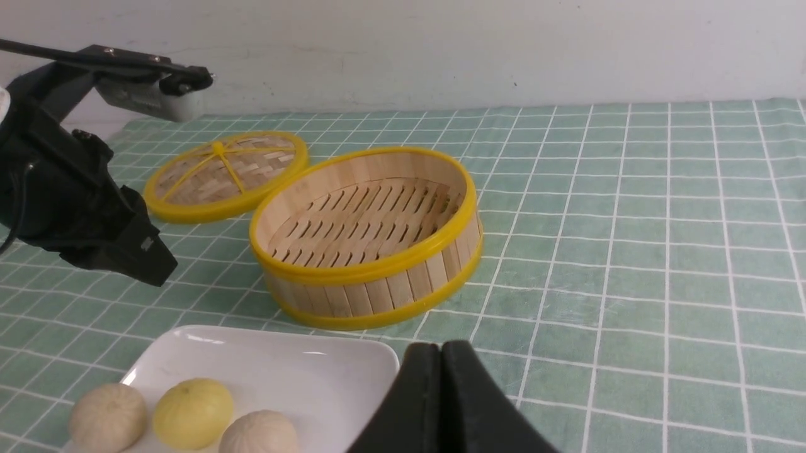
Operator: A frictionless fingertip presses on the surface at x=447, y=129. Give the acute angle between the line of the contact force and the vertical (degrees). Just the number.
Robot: 0
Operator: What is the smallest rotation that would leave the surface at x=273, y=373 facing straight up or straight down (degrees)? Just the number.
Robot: 9
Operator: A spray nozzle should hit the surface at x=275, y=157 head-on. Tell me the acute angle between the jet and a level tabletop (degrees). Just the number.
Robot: 80
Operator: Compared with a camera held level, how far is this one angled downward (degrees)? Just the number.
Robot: 33
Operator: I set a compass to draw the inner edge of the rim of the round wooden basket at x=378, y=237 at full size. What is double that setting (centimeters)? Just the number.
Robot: 21.8
